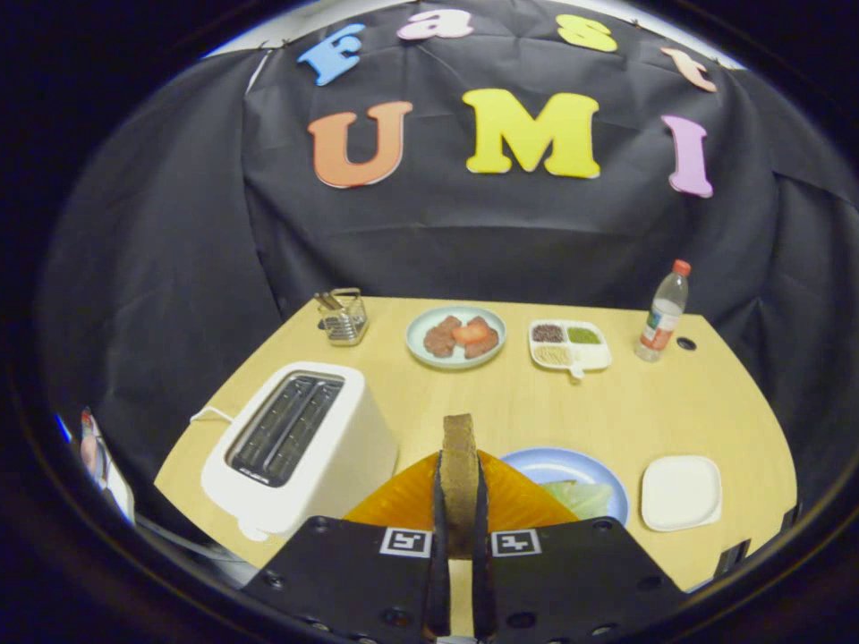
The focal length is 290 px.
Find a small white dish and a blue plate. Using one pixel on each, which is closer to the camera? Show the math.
Small white dish: pixel (429, 318), depth ≈ 64.3 cm
Blue plate: pixel (548, 463), depth ≈ 32.0 cm
Comparison: 32.0 < 64.3
Closer to the camera: blue plate
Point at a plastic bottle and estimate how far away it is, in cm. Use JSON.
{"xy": [667, 305], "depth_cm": 43.7}
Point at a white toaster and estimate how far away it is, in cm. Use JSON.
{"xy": [302, 459], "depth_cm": 16.9}
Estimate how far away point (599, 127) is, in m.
0.534
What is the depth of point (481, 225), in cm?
74.0
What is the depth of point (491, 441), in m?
0.369
